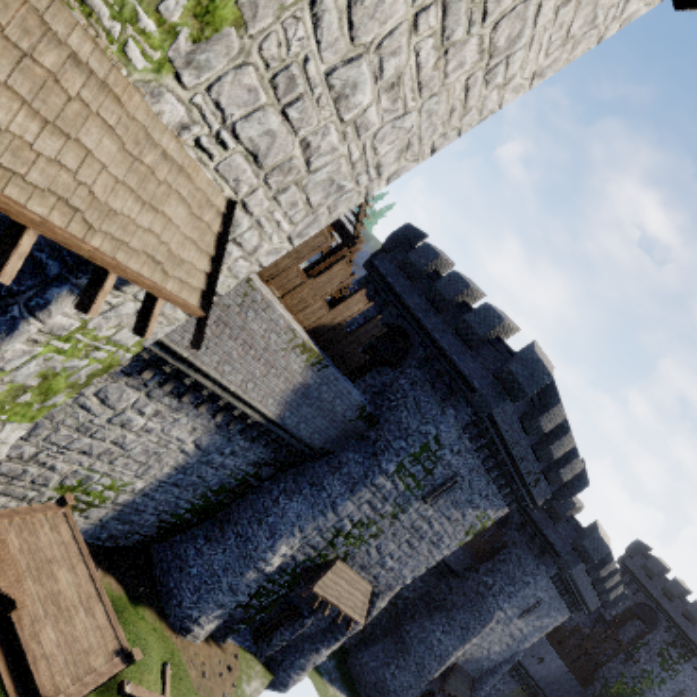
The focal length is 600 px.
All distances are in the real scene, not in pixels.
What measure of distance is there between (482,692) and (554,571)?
1237cm

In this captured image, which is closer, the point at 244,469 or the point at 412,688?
the point at 244,469

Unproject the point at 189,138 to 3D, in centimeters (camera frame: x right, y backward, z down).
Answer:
(-170, -619, -226)

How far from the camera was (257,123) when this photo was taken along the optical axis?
661 centimetres

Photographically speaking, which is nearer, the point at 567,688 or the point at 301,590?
the point at 301,590

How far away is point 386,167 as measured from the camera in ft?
31.1

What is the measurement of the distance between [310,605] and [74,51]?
28.6 m

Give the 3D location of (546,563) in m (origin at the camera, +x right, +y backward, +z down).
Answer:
(12.12, -39.49, 12.75)

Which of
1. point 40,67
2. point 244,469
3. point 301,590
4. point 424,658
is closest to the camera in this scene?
point 40,67

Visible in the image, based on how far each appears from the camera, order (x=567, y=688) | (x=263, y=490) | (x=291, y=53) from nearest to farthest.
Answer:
(x=291, y=53) < (x=263, y=490) < (x=567, y=688)

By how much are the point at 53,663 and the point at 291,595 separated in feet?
54.5

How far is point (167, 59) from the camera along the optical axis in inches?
199

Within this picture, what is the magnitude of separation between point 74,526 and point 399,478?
13.1m

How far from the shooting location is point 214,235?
25.5 ft

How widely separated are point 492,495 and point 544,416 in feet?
20.8

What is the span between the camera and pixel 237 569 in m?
24.4

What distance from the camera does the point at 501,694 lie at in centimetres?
5348

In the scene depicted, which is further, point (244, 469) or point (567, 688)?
point (567, 688)

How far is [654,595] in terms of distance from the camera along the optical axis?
61.2 metres

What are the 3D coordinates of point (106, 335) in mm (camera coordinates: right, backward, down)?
(-3618, -9120, -257)

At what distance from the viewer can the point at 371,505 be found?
25.7 meters

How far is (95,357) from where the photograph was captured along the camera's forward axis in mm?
9578

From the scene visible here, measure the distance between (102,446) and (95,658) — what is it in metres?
5.35
